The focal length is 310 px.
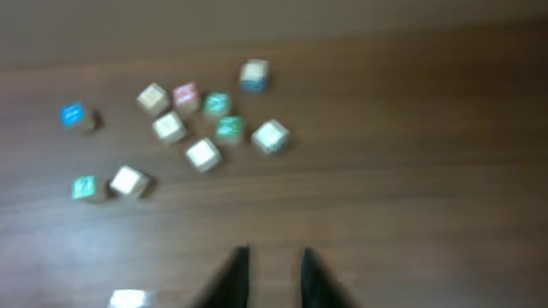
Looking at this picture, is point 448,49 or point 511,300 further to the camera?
point 448,49

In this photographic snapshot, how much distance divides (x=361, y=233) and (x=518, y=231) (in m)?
0.210

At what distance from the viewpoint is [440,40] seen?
1.719 feet

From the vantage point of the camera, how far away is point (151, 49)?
1.657ft

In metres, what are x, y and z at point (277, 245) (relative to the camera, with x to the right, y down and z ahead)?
(0.004, 0.121, 0.409)

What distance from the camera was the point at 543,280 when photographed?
1.265 feet

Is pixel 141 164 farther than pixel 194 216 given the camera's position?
Yes

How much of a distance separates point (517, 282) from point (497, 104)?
0.262 m

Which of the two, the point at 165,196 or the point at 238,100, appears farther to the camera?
the point at 238,100

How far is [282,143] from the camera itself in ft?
1.490

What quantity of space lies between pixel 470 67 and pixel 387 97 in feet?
0.517

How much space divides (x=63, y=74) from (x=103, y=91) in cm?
8.5

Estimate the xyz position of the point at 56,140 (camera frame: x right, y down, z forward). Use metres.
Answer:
(-0.338, -0.021, 0.473)

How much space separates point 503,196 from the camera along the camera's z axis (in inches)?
16.72

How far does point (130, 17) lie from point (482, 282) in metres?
0.595

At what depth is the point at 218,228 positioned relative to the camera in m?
0.419

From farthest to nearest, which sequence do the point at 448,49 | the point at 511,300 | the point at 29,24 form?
the point at 448,49, the point at 29,24, the point at 511,300

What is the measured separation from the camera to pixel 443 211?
420mm

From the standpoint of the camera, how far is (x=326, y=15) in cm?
47.0

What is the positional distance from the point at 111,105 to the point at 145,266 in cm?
26.2

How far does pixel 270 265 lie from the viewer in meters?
0.400

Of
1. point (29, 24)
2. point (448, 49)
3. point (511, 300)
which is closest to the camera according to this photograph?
point (511, 300)

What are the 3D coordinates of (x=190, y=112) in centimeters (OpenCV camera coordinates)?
(-13.1, -6.5, 48.2)
